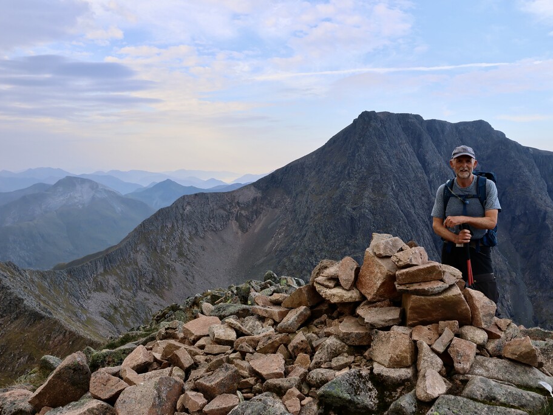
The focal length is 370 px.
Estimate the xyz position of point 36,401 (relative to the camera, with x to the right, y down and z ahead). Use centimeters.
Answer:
(-610, 495, 925)

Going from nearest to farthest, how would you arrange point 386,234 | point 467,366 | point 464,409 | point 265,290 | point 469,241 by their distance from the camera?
point 464,409 < point 467,366 < point 469,241 < point 386,234 < point 265,290

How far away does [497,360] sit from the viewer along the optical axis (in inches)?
305

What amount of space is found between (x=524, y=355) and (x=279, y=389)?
5.07 metres

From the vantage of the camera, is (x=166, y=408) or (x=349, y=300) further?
(x=349, y=300)

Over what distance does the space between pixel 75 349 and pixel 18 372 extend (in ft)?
34.3

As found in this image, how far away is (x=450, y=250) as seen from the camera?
10.6 meters

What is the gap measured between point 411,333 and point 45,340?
68244mm

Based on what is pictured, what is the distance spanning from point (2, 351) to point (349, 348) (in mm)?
73297

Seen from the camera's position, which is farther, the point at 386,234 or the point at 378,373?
the point at 386,234

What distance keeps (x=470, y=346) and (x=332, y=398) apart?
10.1 ft

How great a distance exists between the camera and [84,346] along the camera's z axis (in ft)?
175

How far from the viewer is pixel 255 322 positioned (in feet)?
39.1

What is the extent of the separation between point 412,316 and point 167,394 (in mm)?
5949

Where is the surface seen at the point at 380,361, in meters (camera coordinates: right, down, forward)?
(2.24, 3.32, 8.06)

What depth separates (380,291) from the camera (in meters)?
9.61

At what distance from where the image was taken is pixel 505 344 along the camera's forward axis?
26.9 feet

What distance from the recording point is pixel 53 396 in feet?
30.5

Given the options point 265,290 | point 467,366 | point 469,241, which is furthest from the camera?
point 265,290

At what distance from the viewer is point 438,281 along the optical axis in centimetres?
883

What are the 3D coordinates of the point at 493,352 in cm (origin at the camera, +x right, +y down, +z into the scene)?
(462, 309, 804)

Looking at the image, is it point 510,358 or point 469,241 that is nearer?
point 510,358

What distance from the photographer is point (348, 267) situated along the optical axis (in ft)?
35.0
